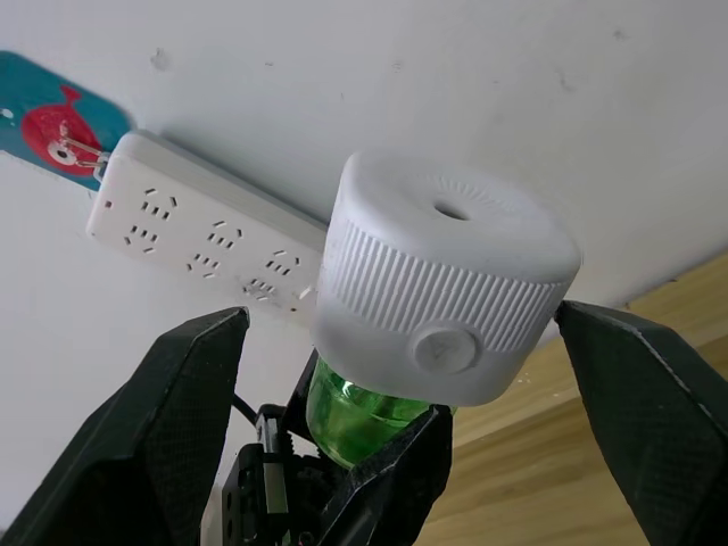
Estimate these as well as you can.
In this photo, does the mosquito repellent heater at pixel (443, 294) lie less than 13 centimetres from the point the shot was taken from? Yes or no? Yes
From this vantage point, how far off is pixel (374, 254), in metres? 0.082 metres
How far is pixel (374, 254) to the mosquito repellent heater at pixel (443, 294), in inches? 0.6 inches
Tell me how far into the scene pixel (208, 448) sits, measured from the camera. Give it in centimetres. 7.8 centimetres
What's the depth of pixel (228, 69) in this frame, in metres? 0.237 metres
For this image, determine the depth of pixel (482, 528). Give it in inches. 14.6 inches
